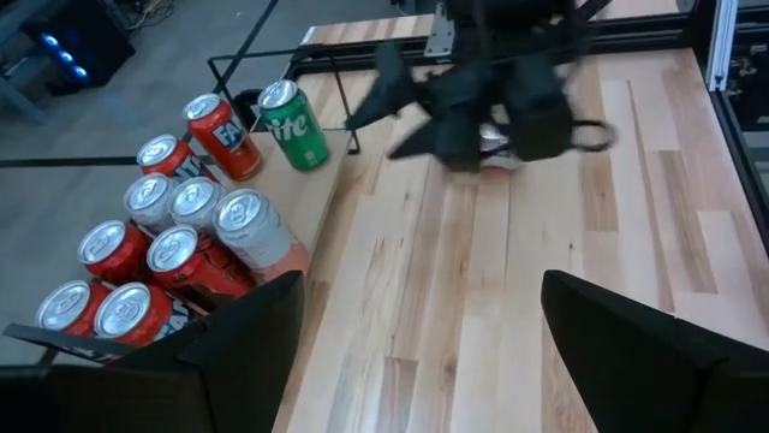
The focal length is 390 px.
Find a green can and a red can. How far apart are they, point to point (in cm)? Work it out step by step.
Green can: pixel (290, 119), depth ≈ 52.1 cm
Red can: pixel (218, 130), depth ≈ 53.0 cm
Gap in the image plane ≈ 10.2 cm
Depth gap = 53.0 − 52.1 = 0.9 cm
Distance = √(gap in the image plane² + depth gap²) = √(10.2² + 0.9²) = 10.2 cm
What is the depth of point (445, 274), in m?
0.497
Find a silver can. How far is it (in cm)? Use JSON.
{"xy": [148, 194], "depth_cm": 44.7}
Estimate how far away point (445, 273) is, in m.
0.498
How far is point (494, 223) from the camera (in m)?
0.526
